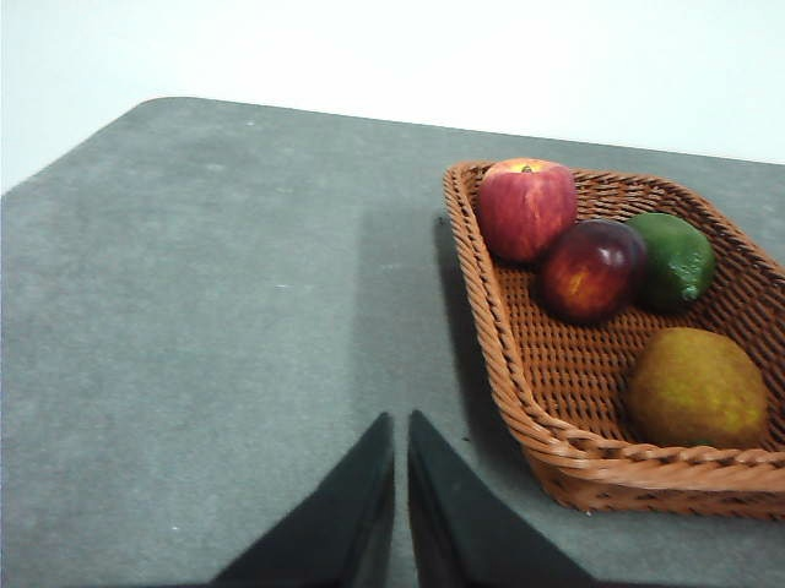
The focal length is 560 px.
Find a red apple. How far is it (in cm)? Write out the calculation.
Position in the image: (528, 206)
Edges: (526, 158), (526, 263)
Size in the image = 263 - 158 = 105 px
Physical size ≈ 7.4 cm
Depth = focal length × physical size / size in the image = 560 × 7.4 / 105 = 39.5 cm
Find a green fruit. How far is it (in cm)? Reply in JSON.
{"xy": [670, 259], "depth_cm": 34.3}
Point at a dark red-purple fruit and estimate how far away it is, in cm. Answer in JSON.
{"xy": [589, 271], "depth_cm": 32.0}
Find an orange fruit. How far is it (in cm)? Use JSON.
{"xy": [698, 388], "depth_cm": 24.3}
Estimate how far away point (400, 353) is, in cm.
32.0
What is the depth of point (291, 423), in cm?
26.7
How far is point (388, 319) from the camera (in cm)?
34.7
